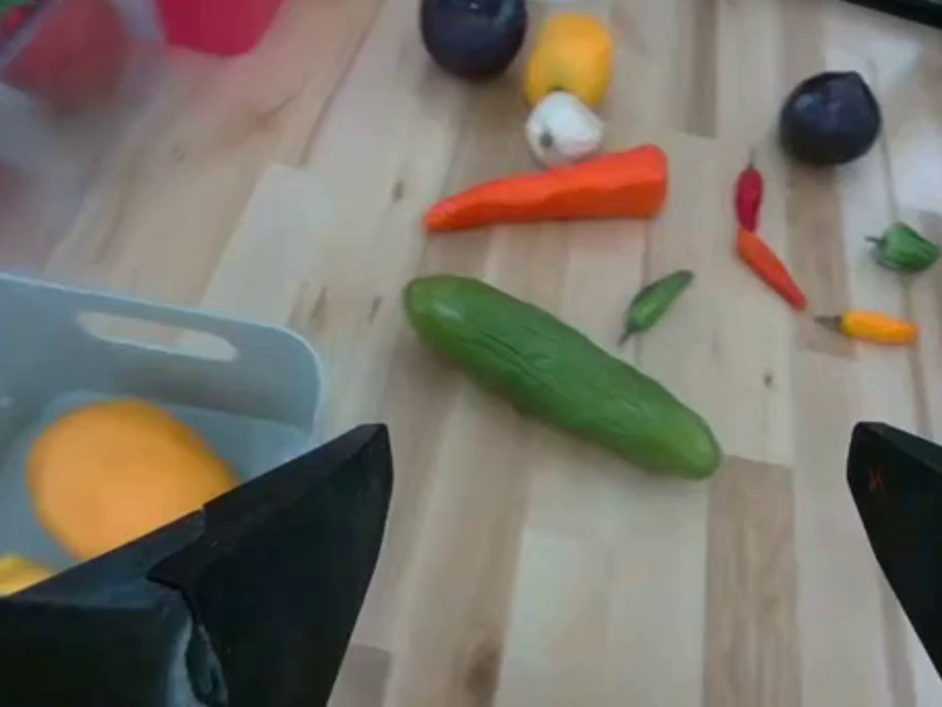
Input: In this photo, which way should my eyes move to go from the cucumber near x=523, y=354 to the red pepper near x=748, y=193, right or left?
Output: Right
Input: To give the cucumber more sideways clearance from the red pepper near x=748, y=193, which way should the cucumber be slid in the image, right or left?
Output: Left
